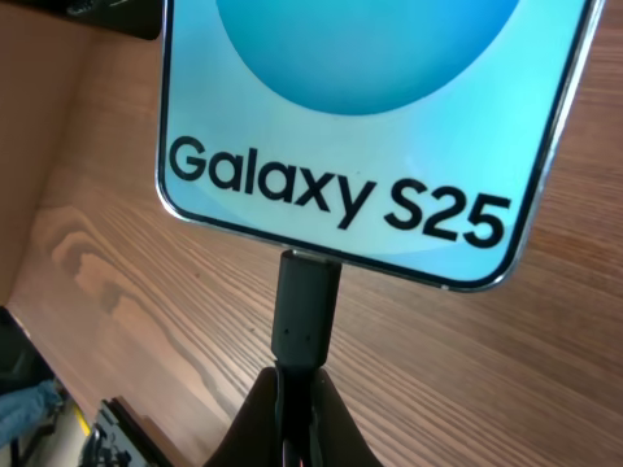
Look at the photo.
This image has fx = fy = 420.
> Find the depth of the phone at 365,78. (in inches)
About 2.8 inches
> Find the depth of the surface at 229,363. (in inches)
About 16.9 inches
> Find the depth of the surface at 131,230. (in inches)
About 22.2 inches
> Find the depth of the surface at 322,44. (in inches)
About 2.8 inches
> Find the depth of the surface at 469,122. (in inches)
About 2.6 inches
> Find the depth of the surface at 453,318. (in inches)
About 12.4 inches
